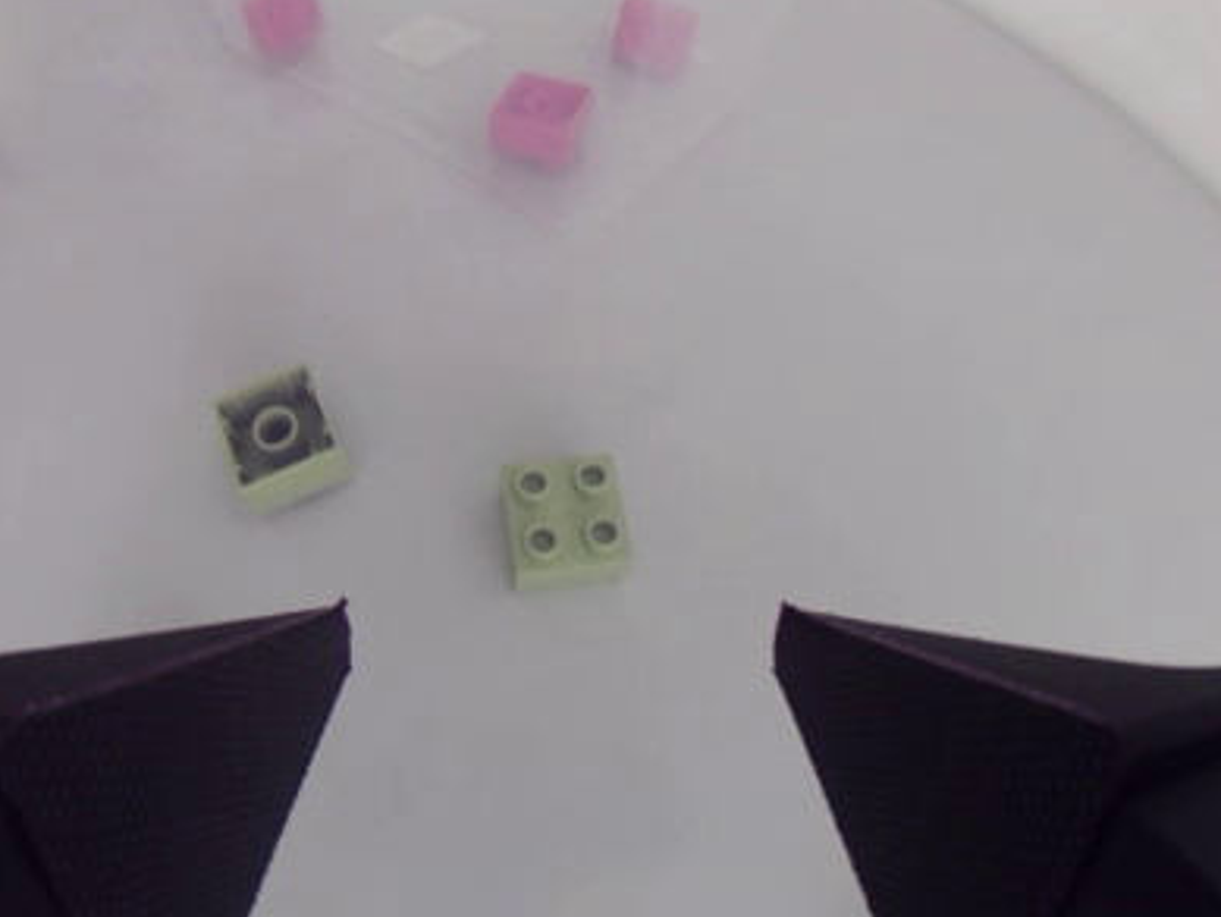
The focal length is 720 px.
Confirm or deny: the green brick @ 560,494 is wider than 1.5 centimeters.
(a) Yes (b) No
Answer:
a
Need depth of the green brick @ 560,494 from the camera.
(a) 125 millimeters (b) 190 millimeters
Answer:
b
